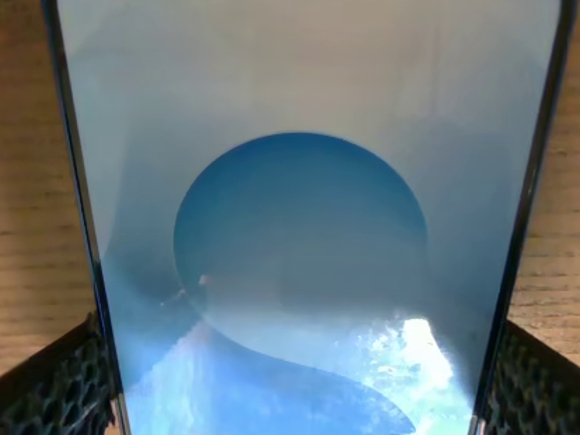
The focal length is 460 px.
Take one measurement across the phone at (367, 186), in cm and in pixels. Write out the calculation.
Real size: about 7.5 cm
Opposite edges: (77, 186), (534, 186)
Size in pixels = 534 - 77 = 457 px
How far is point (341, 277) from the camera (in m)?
0.080
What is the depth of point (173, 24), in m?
0.065
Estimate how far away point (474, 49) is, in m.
0.065
